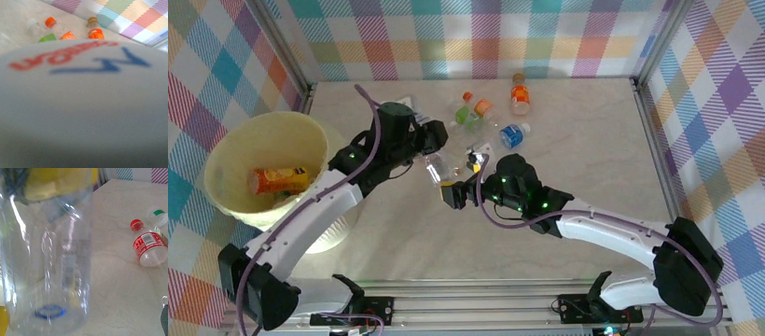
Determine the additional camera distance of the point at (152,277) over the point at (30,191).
203 millimeters behind.
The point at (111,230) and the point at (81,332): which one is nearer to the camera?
The point at (81,332) is closer.
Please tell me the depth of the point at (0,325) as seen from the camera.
It's roughly 84 millimeters from the lens.
